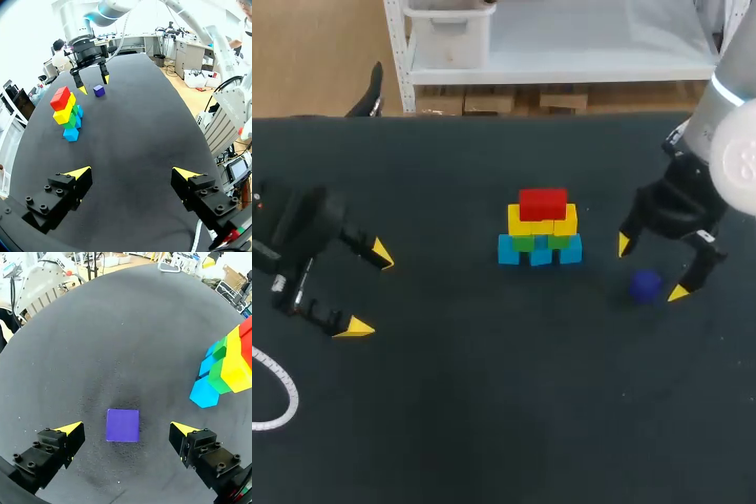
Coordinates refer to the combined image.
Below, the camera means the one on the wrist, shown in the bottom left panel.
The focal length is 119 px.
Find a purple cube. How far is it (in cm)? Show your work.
Pixel: (123, 425)
Edge pixels: (106, 425), (139, 425)
Size in pixels = 139 - 106 = 33 px
Actual size ≈ 2.8 cm
Depth = focal length × actual size / size in pixels = 119 × 2.8 / 33 = 10.1 cm
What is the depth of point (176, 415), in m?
0.135
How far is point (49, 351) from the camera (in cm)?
14.0
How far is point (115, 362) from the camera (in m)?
0.146
